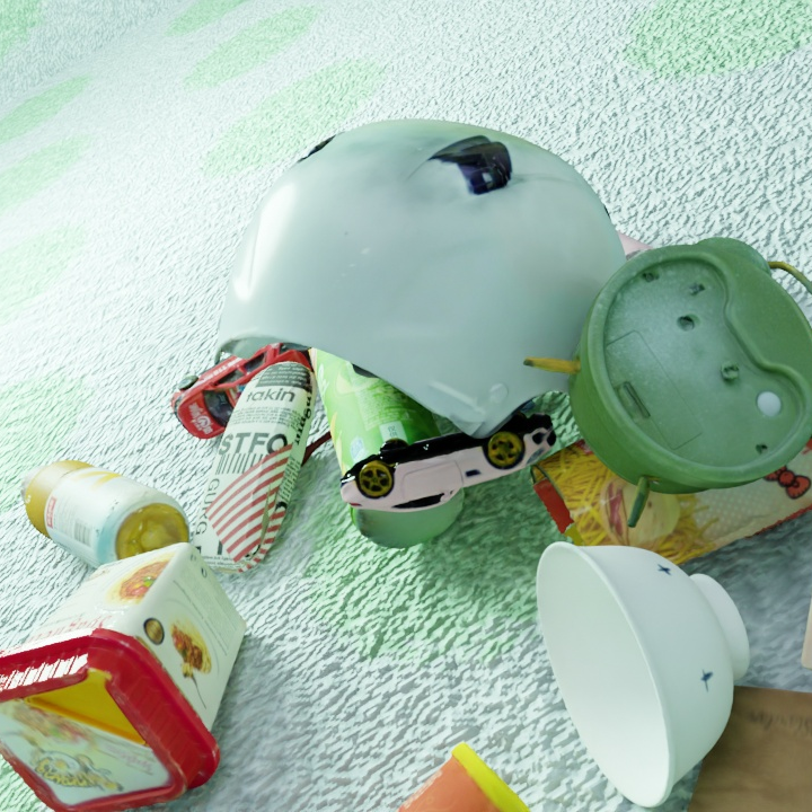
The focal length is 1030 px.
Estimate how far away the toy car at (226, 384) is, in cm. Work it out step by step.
Edge pixels: (185, 429), (301, 347)
True span: about 11.5 cm
Span in pixels = sqrt((301 - 185)^2 + (429 - 347)^2) = 142 px
Depth = focal length * true span / span in pixels = 1030 * 11.5 / 142 = 83.4 cm
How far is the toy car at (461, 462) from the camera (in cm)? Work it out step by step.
Edge pixels: (340, 488), (557, 441)
True span: about 12.0 cm
Span in pixels = sqrt((557 - 340)^2 + (488 - 441)^2) = 222 px
Depth = focal length * true span / span in pixels = 1030 * 12.0 / 222 = 55.7 cm
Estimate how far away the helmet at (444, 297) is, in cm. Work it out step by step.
Edge pixels: (259, 209), (587, 316)
True span: about 19.7 cm
Span in pixels = sqrt((587 - 259)^2 + (316 - 209)^2) = 345 px
Depth = focal length * true span / span in pixels = 1030 * 19.7 / 345 = 58.8 cm
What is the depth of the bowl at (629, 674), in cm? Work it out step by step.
Edge pixels: (642, 549), (642, 807)
True span: about 11.5 cm
Span in pixels = 807 - 549 = 258 px
Depth = focal length * true span / span in pixels = 1030 * 11.5 / 258 = 45.9 cm
